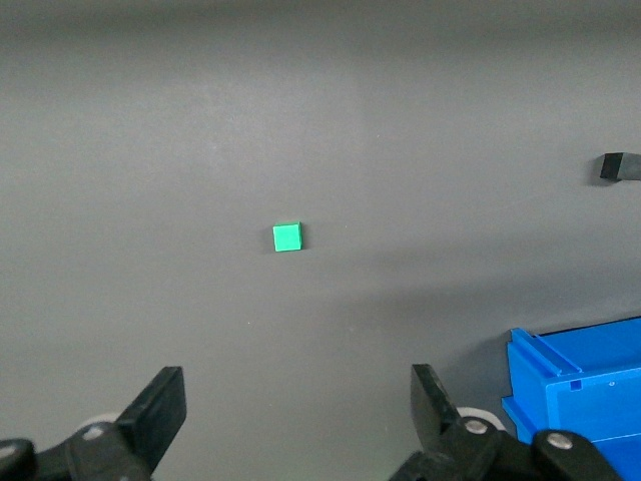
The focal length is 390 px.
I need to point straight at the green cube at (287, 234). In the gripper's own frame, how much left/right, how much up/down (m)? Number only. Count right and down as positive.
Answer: -0.04, -0.04
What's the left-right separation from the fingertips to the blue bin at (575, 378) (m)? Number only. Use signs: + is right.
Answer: 0.30
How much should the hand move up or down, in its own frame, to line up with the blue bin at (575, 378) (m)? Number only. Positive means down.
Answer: 0.12
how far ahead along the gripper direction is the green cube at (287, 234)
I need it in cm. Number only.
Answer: 39
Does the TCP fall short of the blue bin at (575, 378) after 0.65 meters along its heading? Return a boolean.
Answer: False
